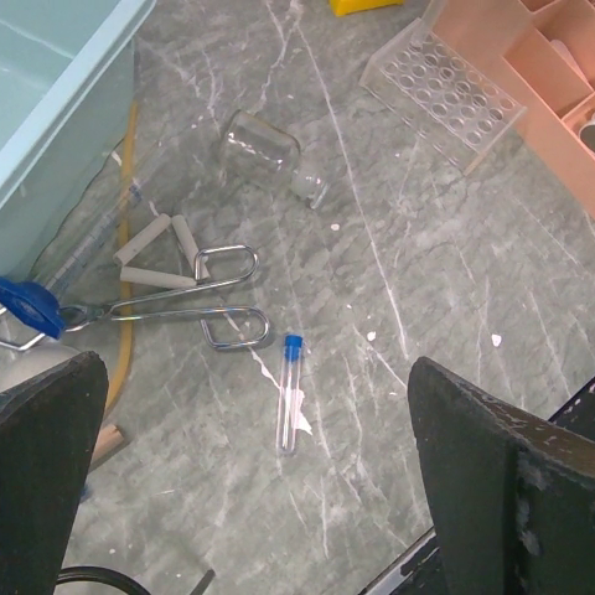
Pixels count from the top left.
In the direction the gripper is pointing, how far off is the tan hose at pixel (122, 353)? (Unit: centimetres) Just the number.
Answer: 12
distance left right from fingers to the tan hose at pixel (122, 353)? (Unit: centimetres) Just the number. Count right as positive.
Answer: -10
